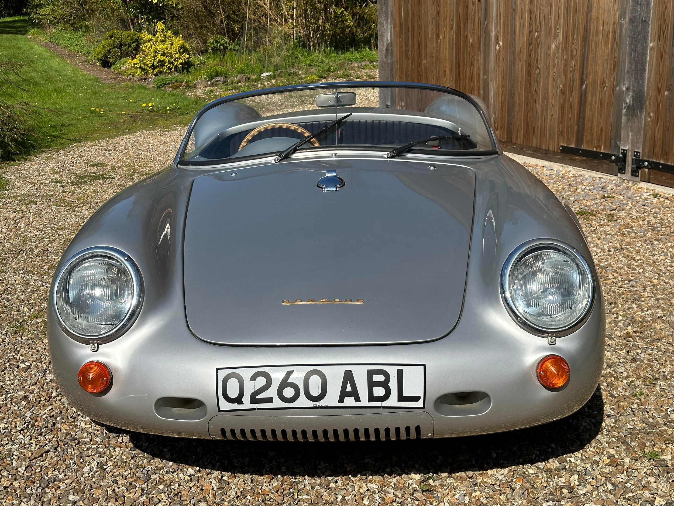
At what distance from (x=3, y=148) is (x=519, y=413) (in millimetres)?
8560

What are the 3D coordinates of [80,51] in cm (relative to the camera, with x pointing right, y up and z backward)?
(-826, 649, -2155)

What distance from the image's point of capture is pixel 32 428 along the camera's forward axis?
280 cm

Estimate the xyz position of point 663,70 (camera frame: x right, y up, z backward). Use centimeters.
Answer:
(271, 151, -554)

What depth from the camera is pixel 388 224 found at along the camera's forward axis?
8.18ft

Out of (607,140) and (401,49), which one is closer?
(607,140)

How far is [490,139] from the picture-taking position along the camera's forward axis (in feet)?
11.1

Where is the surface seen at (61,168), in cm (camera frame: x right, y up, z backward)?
(-334, 102, -812)

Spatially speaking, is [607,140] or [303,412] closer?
[303,412]

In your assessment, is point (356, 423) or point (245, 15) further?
point (245, 15)

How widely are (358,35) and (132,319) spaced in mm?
15124

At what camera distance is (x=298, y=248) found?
2379 mm

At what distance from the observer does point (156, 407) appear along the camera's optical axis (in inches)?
81.5

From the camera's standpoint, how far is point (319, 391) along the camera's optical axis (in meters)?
1.97

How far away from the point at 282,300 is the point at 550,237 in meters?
0.93

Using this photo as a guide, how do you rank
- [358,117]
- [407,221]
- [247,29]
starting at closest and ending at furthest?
[407,221]
[358,117]
[247,29]

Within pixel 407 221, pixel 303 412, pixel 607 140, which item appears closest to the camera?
pixel 303 412

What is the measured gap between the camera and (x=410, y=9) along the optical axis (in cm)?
873

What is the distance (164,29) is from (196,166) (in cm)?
1485

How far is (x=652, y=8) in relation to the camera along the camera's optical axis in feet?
18.3

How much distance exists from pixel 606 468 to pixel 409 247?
1054 mm

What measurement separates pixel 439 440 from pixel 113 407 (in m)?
1.21

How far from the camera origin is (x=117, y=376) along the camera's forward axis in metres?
2.09
